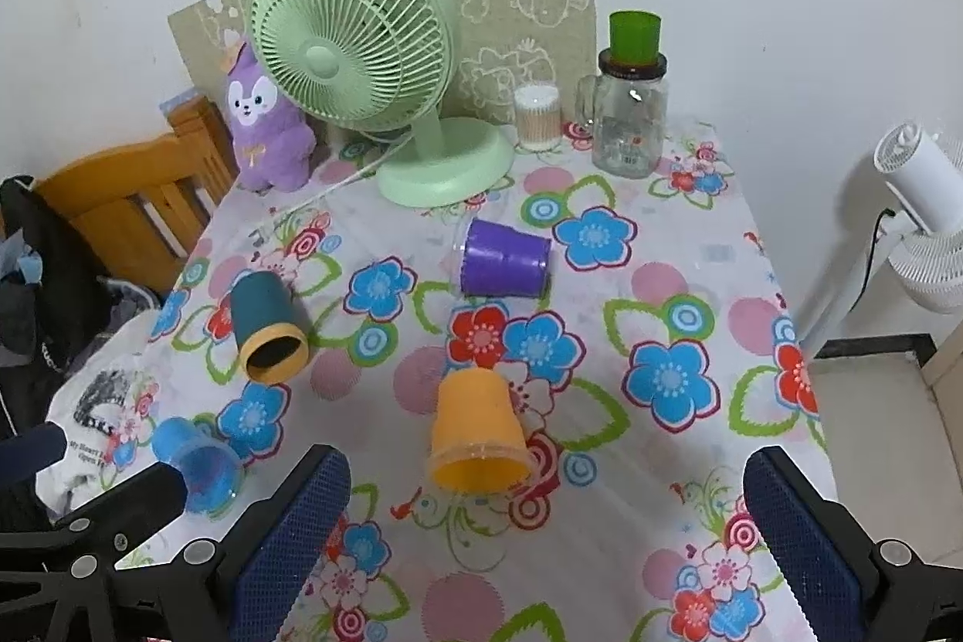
| the orange cup at <476, 432> real width | 61 mm |
| the purple cup at <507, 259> est. width | 73 mm |
| closer one (the orange cup at <476, 432>, the blue cup at <198, 467>) | the orange cup |
| the purple cup at <507, 259> observed depth | 397 mm |
